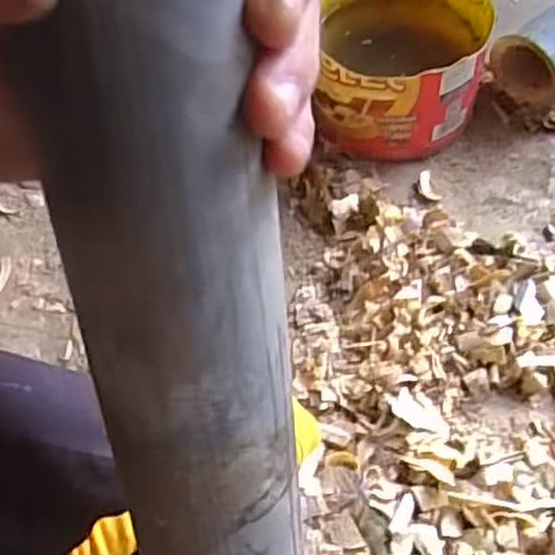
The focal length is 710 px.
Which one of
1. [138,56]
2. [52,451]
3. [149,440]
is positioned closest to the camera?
[138,56]

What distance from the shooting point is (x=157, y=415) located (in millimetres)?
202

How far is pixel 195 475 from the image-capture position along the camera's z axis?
215 millimetres

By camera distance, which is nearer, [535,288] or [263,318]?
[263,318]

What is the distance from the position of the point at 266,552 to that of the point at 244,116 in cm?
15.3

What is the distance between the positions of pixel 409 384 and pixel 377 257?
0.10 m

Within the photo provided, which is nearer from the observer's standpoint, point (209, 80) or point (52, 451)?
point (209, 80)

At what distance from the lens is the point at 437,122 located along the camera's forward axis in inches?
21.75

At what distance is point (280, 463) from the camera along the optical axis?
0.23 metres

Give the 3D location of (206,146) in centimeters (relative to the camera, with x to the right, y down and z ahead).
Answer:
(-1.6, -2.9, 16.0)

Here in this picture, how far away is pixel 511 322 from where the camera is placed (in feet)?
1.61

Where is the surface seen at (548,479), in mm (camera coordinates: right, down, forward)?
(172, 128, 449)

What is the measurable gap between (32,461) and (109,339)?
11.5 cm

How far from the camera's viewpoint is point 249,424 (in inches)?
8.29

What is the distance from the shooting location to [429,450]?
0.46 metres

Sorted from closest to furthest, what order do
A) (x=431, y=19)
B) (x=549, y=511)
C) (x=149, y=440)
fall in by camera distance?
1. (x=149, y=440)
2. (x=549, y=511)
3. (x=431, y=19)

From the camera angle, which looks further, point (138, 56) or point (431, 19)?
point (431, 19)

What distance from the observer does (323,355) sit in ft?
1.68

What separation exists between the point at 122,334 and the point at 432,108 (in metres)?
0.41

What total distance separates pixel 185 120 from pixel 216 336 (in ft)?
0.20

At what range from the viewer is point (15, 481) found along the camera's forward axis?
0.919ft

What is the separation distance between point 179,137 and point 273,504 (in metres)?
0.13

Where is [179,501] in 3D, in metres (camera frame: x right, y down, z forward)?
(-0.030, 0.068, 0.222)
